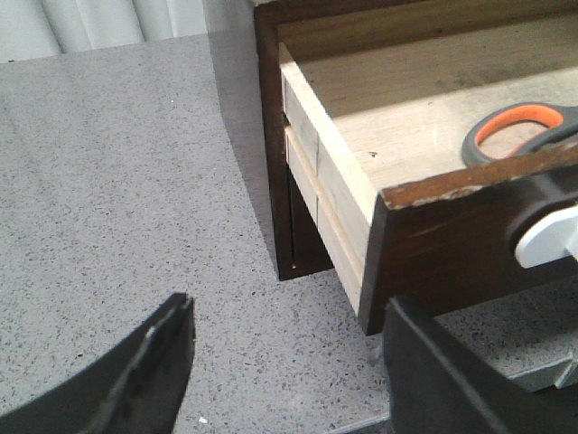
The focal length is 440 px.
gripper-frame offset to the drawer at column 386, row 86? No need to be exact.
The hand-frame displacement from the fingertips to the drawer at column 386, row 86 is 7cm to the right, 4cm up and 23cm forward.

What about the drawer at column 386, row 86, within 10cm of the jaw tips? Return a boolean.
False

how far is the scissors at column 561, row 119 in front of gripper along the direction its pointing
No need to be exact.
Looking down the gripper's axis, the fingertips are behind the scissors at column 561, row 119 by 17cm.

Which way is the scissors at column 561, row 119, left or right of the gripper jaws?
To grasp the scissors at column 561, row 119, the jaws have to slide right.

